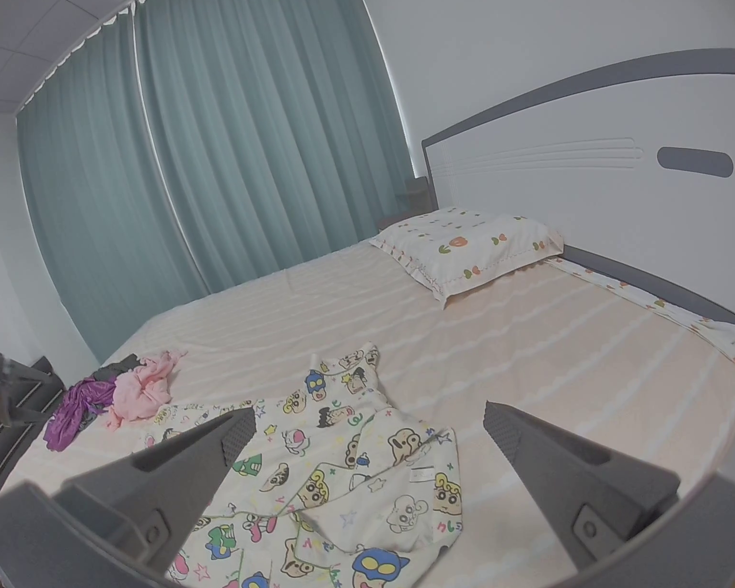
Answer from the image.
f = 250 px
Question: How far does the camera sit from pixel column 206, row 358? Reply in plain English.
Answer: 649 mm or so.

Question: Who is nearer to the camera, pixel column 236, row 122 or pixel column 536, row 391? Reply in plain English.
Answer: Pretty sure it's pixel column 536, row 391.

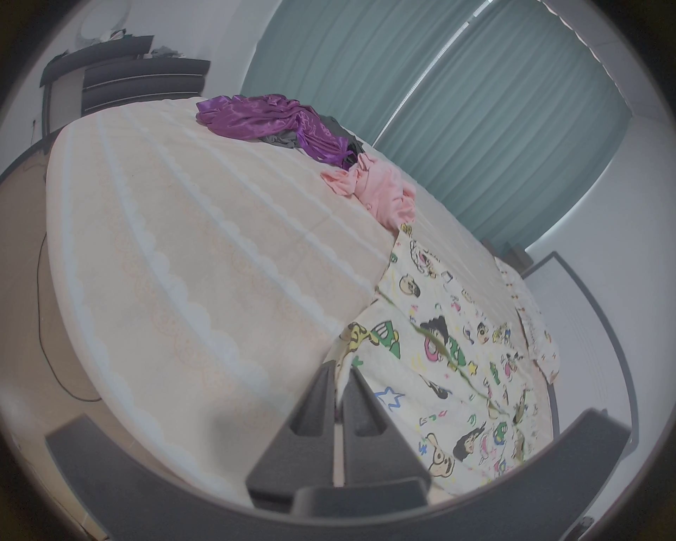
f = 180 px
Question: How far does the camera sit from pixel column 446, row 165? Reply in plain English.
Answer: 1197 mm or so.

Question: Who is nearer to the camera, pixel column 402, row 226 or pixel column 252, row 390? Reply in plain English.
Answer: Pretty sure it's pixel column 252, row 390.

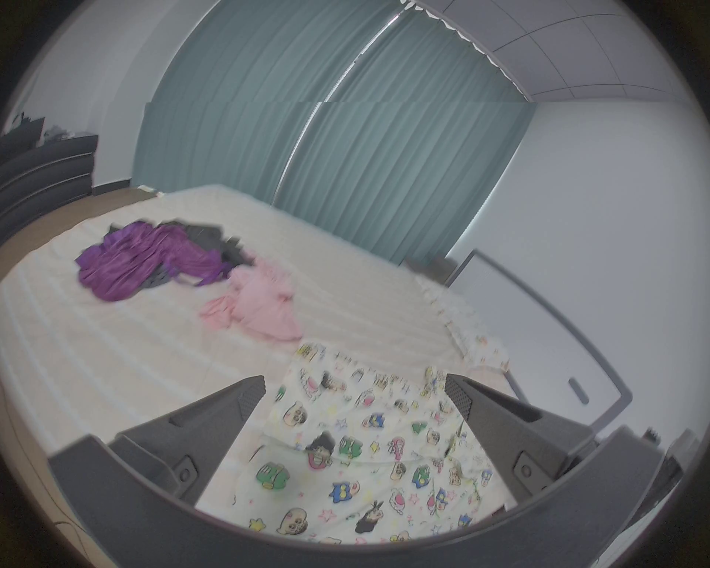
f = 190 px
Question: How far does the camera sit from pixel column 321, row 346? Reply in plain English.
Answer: 463 mm or so.

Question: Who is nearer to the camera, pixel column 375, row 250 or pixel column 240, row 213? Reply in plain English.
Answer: Pretty sure it's pixel column 240, row 213.

